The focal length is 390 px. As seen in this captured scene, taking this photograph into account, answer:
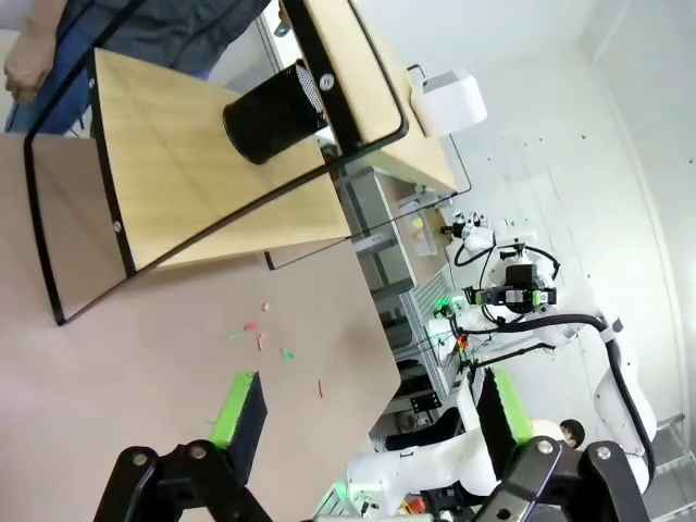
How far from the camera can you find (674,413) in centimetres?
277.7

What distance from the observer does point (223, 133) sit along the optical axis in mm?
389

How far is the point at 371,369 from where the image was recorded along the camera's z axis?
893 millimetres

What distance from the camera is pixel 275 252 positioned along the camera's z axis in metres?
0.705

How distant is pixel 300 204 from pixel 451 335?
164.6 centimetres

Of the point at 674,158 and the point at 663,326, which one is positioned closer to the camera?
the point at 674,158

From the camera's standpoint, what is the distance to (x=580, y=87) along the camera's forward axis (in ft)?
9.113

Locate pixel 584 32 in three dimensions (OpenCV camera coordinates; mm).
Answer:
(1964, -1953, 2441)

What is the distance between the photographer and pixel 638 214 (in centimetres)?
274.6

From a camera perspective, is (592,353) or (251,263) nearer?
(251,263)

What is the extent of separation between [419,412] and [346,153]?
2.031m

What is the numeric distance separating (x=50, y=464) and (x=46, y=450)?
0.045ft

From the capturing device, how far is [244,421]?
0.114 m

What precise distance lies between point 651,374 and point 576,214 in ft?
5.704

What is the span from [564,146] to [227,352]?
336.7 centimetres

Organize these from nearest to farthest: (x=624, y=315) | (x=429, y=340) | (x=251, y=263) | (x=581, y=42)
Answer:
(x=251, y=263) < (x=429, y=340) < (x=581, y=42) < (x=624, y=315)

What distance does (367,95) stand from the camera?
0.580 ft

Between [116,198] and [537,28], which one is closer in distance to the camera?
[116,198]

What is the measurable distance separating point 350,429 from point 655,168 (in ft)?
10.570

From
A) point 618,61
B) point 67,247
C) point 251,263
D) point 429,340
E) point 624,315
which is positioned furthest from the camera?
point 624,315

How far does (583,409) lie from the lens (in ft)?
10.392

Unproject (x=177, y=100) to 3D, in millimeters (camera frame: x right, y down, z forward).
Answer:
(-166, -162, 337)

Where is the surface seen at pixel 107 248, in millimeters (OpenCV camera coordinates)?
(-275, -21, 393)
